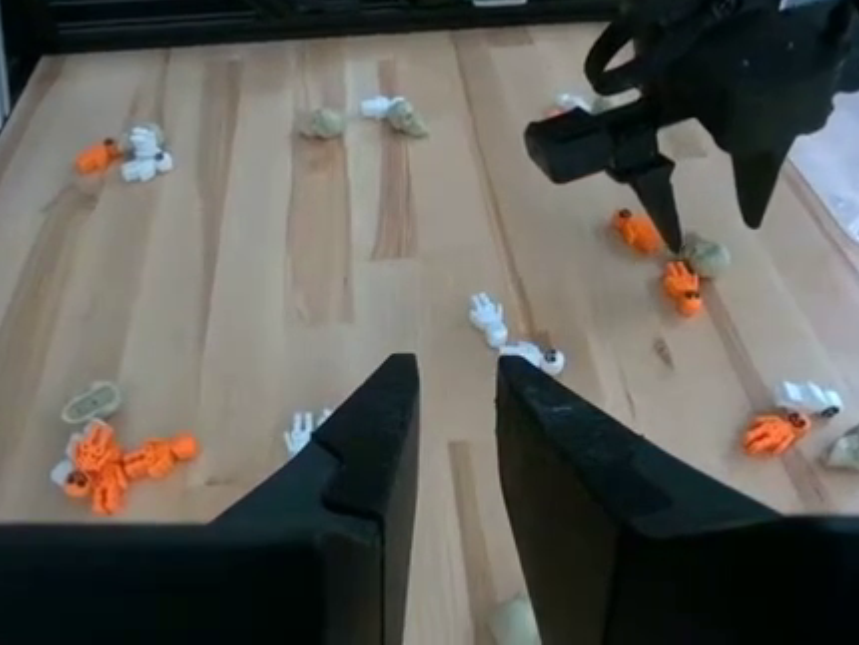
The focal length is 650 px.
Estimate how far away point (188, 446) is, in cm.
32.3
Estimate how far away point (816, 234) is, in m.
0.420
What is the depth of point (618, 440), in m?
0.074
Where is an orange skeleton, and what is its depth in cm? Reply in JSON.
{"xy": [774, 434], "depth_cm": 31.7}
